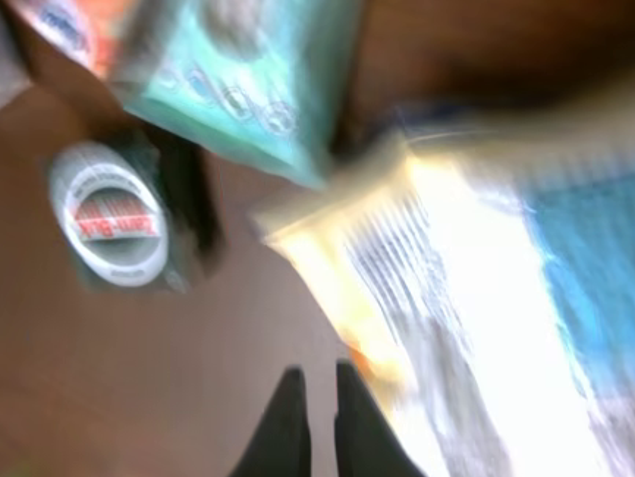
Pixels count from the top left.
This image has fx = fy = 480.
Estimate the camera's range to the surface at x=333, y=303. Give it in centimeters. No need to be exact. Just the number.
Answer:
17
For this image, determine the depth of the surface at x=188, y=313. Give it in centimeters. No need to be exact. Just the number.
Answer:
24
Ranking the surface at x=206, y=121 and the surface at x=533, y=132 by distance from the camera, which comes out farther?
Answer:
surface at x=206, y=121
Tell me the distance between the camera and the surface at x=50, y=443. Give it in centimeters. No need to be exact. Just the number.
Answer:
31
